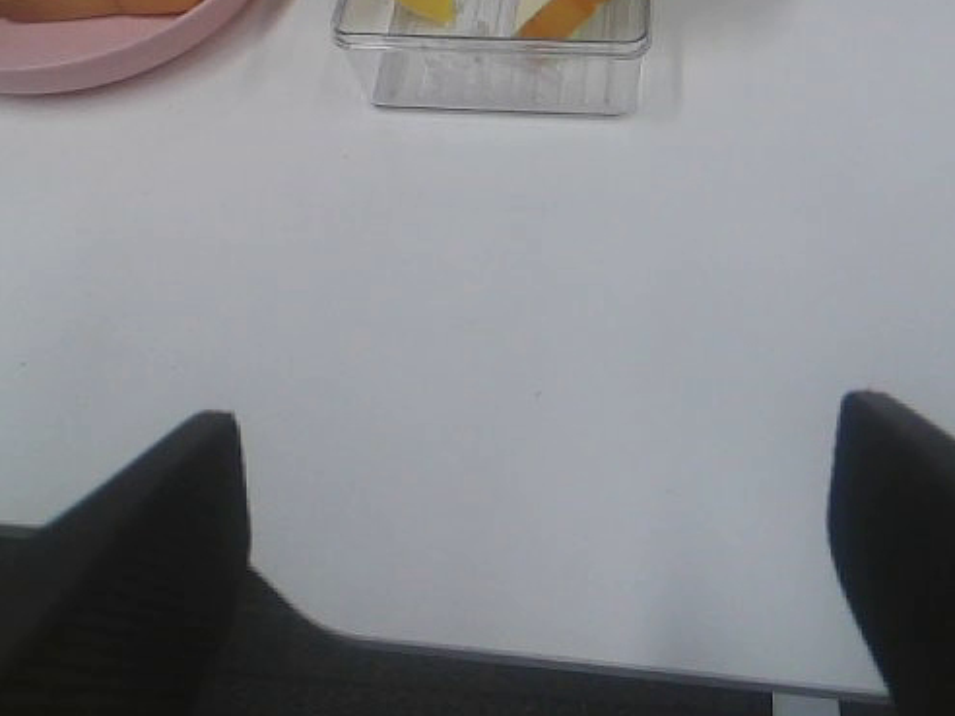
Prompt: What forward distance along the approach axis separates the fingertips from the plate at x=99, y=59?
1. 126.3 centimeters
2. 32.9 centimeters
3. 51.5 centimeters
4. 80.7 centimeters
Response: 2.

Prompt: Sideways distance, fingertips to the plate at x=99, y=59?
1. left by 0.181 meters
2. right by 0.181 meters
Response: 1.

